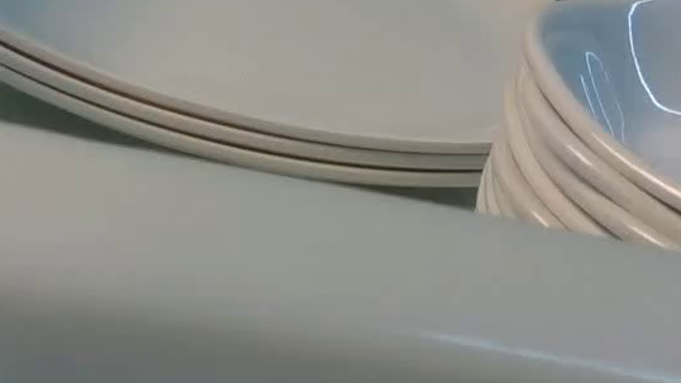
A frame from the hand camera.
Operator: Point <623, 373> closer than 30 cm to the lens?
Options: No | Yes
Robot: Yes
Operator: how far away is point <1, 196> from the camera in this shot
Options: 13.2 cm | 8.0 cm
Robot: 13.2 cm
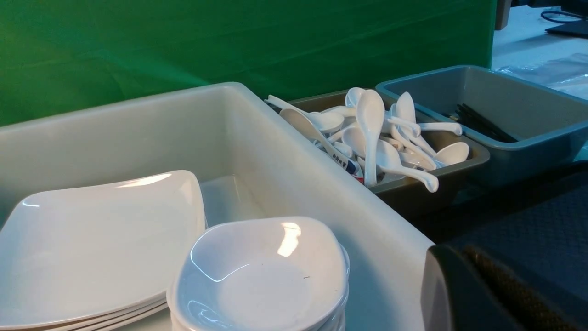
Operator: Point <104, 114> closer than 95 cm to the lens?
Options: No | Yes
Robot: Yes
Operator: how far away is point <130, 162> from the camera in this shot
Options: 199.5 cm | 110.0 cm | 33.4 cm | 60.6 cm
Robot: 60.6 cm
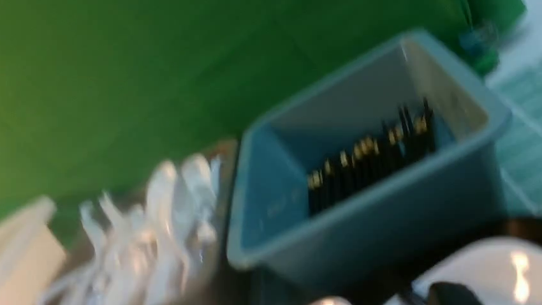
Operator: Point <397, 224> closer than 100 cm to the lens?
Options: Yes | No
Robot: Yes
Operator: how far away is point <314, 150> from the camera in this shot
Options: 94.0 cm | 66.6 cm
Robot: 66.6 cm
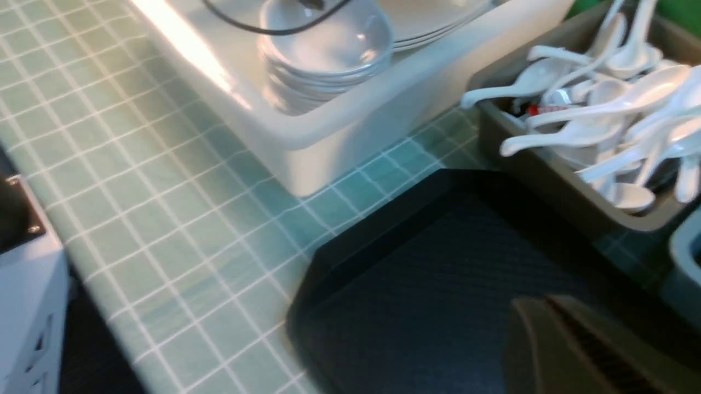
Operator: Point <95, 363> closer than 80 cm to the lens?
Options: Yes | No
Robot: No
Operator: how far away is point <217, 320> from the camera in this shot
Options: 45.5 cm | 21.6 cm
Robot: 45.5 cm
